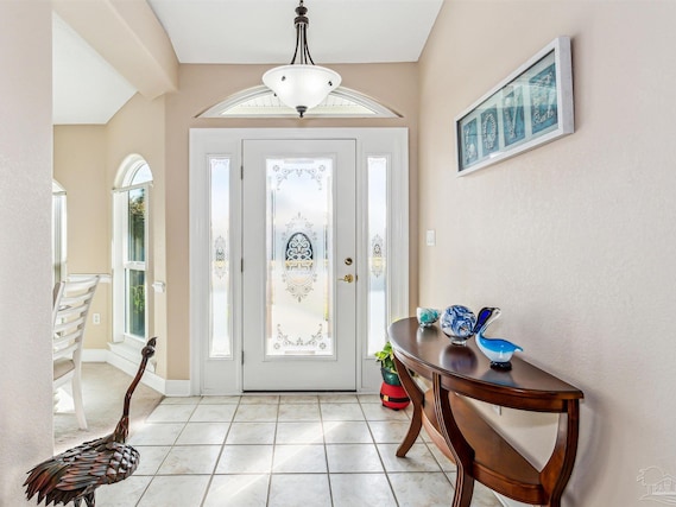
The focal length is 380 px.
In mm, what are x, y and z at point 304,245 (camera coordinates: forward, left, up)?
(3040, 275, 67)

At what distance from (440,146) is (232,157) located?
1.59 metres

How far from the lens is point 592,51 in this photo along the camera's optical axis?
4.02 feet

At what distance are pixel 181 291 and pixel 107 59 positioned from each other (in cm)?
168

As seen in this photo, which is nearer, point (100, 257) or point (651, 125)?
point (651, 125)

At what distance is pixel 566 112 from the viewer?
50.7 inches

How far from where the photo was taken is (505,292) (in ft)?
5.79

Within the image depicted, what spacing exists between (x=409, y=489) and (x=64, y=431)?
2210 millimetres

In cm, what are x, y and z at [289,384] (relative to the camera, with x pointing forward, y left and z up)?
(304, 40, -106)

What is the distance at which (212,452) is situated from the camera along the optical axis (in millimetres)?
2165

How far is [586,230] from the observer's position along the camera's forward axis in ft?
4.13

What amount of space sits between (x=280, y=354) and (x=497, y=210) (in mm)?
2002

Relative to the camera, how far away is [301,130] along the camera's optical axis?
9.86 feet

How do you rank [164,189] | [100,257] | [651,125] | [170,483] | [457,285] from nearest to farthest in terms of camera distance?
[651,125], [170,483], [457,285], [164,189], [100,257]

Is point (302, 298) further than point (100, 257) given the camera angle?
No

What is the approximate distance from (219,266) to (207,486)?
5.16 ft

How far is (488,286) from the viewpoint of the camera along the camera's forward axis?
1.92 metres

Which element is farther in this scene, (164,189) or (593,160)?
(164,189)

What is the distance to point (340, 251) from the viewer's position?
9.95 ft

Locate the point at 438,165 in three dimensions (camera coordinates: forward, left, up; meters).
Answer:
(2.62, -0.69, 0.61)

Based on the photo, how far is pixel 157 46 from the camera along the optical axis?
2.46 meters

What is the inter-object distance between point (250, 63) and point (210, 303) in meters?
1.94

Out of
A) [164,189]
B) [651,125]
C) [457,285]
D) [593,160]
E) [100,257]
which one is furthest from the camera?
[100,257]
